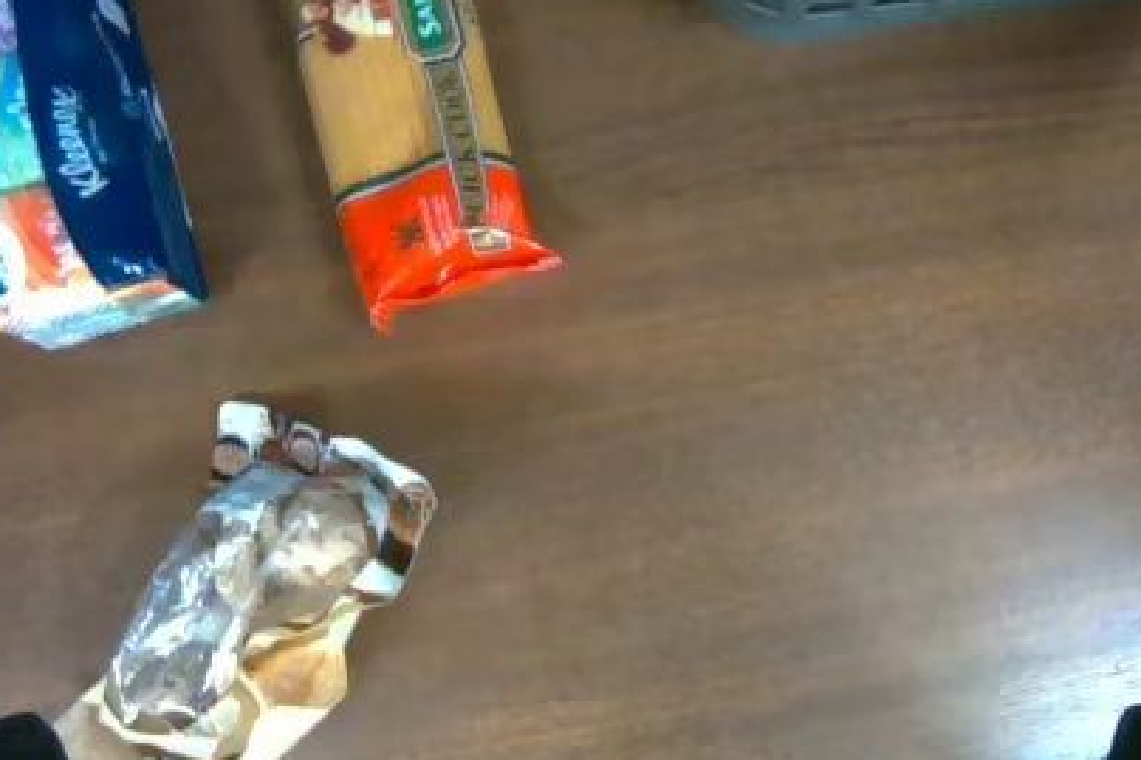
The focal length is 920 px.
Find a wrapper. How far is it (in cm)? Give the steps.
Location: (221, 685)
Edges: (144, 594), (341, 698)
Apparent span = √((341 − 144)² + (698 − 594)²) = 223 px
Actual span ≈ 9.0 cm
Distance from the camera = focal length × actual span / apparent span = 920 × 9.0 / 223 = 37.1 cm
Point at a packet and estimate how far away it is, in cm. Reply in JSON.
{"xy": [83, 255], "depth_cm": 35.7}
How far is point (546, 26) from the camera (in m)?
0.443
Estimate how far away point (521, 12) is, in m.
0.442
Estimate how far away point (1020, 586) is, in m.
0.442
